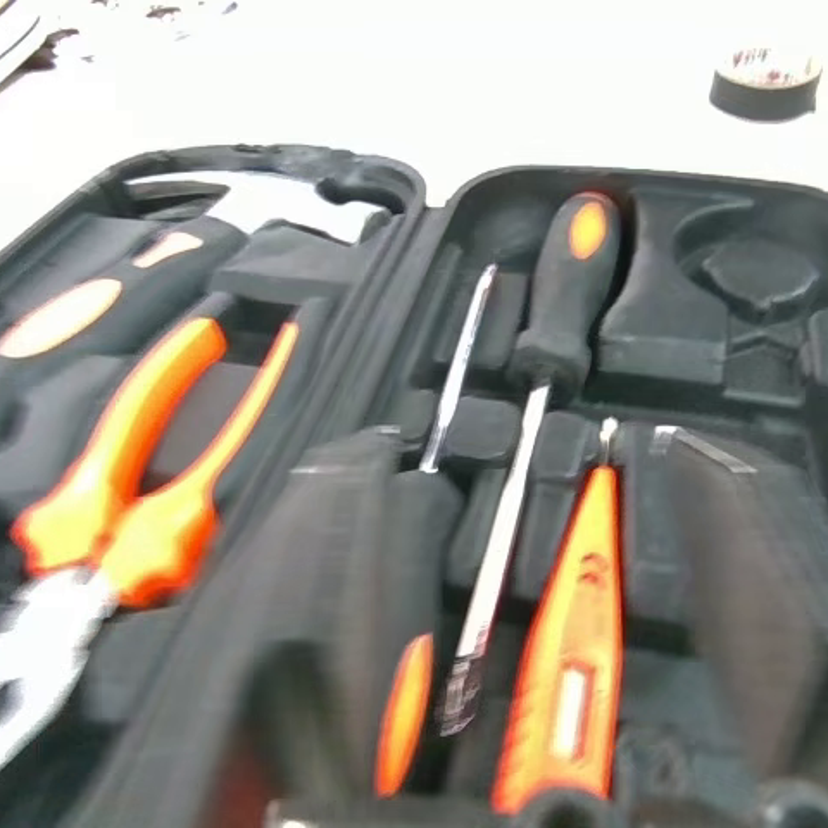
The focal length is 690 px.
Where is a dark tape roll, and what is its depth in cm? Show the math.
Pixel: (766, 83)
Opposite edges: (715, 73), (815, 93)
Span in the image = √((815 − 715)² + (93 − 73)²) = 102 px
Real span ≈ 4.7 cm
Depth = focal length × real span ÷ span in the image = 690 × 4.7 ÷ 102 = 31.8 cm
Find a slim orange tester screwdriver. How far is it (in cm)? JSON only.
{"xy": [570, 640], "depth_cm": 13.1}
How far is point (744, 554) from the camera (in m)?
0.072
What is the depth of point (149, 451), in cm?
17.7
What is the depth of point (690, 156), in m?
0.299
